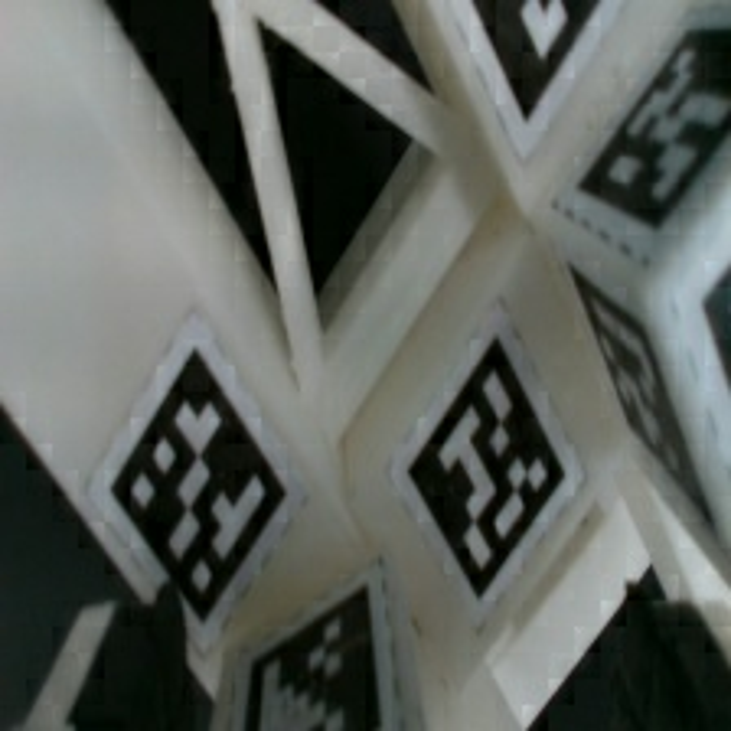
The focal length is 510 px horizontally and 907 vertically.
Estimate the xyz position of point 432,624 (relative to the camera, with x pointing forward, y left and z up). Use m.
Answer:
(0.095, -0.011, -0.028)

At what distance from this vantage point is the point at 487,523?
9.3 centimetres

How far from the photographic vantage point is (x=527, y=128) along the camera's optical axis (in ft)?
0.265

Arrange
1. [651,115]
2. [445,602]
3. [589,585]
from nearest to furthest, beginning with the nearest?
[651,115], [445,602], [589,585]

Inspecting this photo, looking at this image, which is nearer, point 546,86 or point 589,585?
point 546,86

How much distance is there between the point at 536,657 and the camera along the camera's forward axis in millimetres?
185

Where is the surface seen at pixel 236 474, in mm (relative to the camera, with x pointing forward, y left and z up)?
(86, 22, -11)

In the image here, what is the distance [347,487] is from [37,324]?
0.051 meters

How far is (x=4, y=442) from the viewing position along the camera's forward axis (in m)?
0.173

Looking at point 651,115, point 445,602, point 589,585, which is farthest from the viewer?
point 589,585

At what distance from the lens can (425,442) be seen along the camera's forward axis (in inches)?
3.51

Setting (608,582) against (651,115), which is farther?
(608,582)

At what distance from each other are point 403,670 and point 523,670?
0.130m

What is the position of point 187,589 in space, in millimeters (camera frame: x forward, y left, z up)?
(89, 31, -22)

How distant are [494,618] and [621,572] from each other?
0.358ft

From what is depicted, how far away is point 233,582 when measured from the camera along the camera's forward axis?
0.089 meters

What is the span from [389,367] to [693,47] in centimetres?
5.3

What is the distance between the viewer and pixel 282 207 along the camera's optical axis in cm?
8.9

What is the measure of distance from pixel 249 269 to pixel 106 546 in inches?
1.48

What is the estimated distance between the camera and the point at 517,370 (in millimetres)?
88

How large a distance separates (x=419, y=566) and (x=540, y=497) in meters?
0.023

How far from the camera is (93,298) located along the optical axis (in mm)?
79
